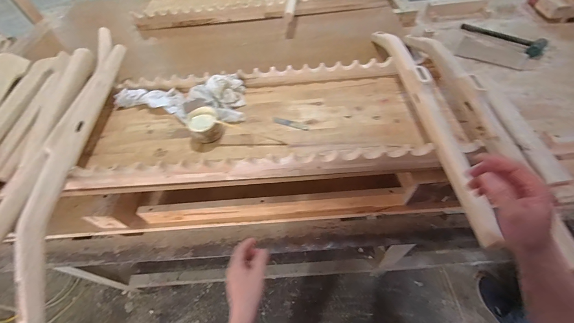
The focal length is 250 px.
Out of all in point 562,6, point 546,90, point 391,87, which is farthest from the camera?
point 562,6

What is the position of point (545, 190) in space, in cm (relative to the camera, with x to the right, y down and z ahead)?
(29.9, 3.3, 29.1)

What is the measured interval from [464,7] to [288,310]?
169.9cm

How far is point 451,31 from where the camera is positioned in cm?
113.9

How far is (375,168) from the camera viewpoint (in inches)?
22.78

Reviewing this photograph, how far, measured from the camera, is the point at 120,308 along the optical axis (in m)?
1.28

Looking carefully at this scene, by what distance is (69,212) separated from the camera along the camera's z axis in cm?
76.6

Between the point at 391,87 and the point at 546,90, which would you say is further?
the point at 546,90

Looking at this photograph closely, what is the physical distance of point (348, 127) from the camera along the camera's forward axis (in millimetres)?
650

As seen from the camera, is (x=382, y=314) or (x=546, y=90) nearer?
(x=546, y=90)

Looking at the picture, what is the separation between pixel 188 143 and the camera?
2.150 feet

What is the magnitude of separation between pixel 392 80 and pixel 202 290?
1.31 meters

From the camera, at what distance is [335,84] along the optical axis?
74.2 centimetres

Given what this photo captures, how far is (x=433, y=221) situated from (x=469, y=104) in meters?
0.31

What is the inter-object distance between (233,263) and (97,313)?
4.582 ft

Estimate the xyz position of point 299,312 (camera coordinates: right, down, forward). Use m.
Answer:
(0.062, 0.731, 1.209)

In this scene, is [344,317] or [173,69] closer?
[173,69]

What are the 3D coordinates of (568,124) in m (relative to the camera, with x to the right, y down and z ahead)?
(0.930, -0.123, 0.829)

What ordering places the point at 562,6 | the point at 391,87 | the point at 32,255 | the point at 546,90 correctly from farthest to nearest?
the point at 562,6, the point at 546,90, the point at 391,87, the point at 32,255

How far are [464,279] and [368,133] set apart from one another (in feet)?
3.71

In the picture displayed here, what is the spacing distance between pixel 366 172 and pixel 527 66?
0.94 meters

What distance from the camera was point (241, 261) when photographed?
0.45m

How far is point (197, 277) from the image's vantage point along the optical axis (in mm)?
1240
